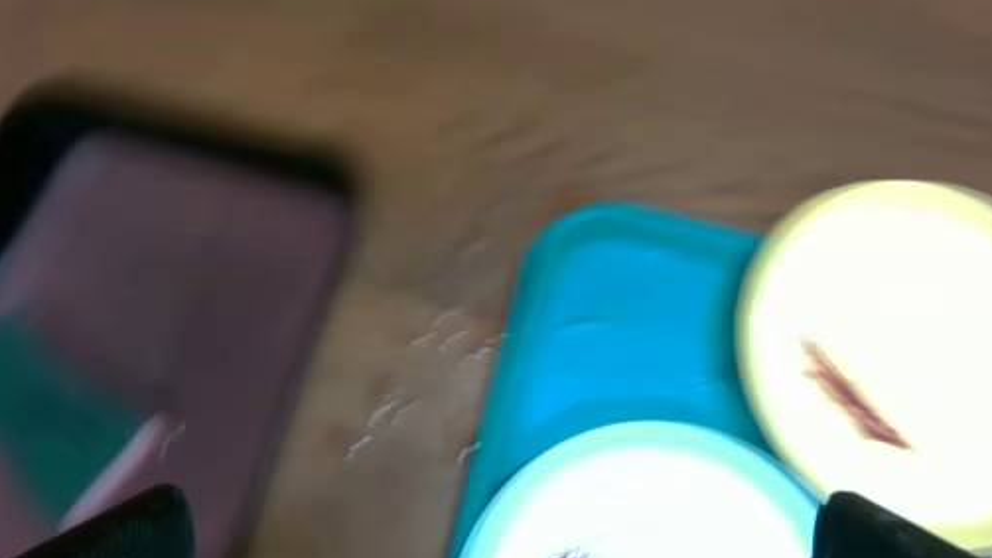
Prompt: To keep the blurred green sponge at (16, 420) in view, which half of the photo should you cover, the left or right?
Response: Right.

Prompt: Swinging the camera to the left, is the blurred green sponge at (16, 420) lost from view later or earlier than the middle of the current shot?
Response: Later.

